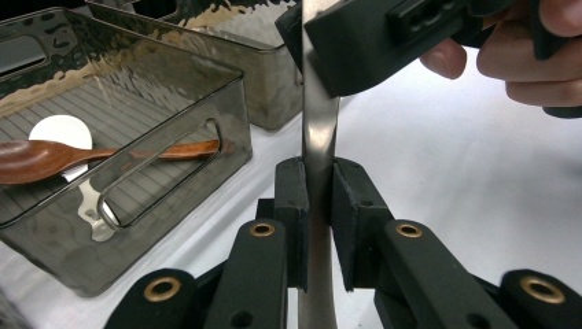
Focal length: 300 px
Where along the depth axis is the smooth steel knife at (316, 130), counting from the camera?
Seen from the camera, the smooth steel knife at (316, 130) lies at a depth of 9.3cm.
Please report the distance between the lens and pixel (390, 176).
Looking through the camera, pixel (390, 176) is about 23.7cm away.
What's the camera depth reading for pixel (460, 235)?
Seen from the camera, pixel (460, 235) lies at a depth of 20.0cm.
